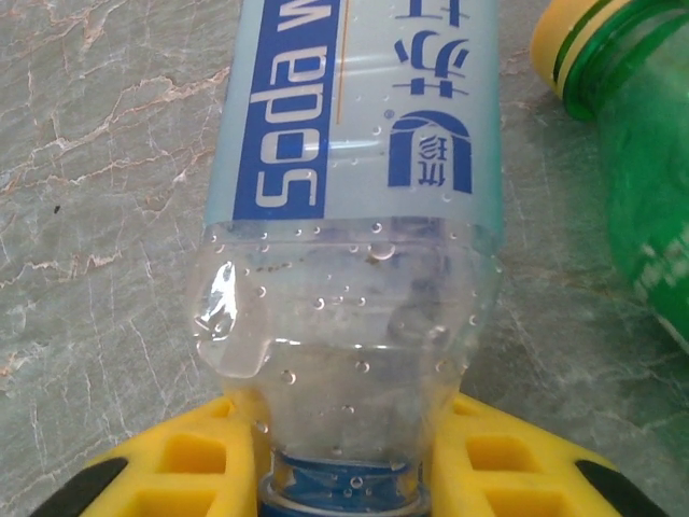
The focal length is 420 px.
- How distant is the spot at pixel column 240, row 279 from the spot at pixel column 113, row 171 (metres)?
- Just about 0.133 m.
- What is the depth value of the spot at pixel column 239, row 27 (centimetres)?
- About 8.1 cm from the camera.
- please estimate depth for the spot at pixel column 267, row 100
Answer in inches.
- 2.9 in, roughly.
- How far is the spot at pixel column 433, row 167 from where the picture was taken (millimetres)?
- Its depth is about 65 mm.
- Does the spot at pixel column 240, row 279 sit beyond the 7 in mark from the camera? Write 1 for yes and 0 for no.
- 0
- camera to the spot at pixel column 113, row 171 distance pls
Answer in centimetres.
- Approximately 17.0 cm.
